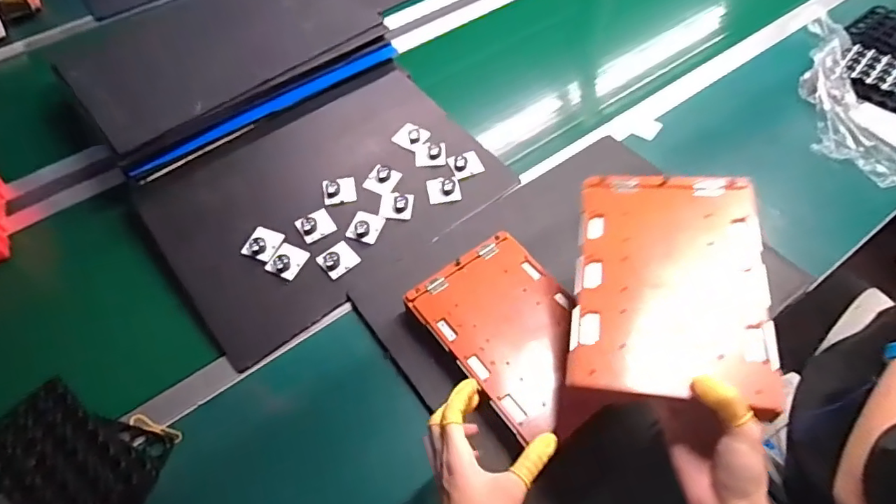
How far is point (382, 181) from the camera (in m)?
0.80
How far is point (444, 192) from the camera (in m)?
0.79
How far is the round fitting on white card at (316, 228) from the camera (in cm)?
76.7
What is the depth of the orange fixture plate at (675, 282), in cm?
49.5
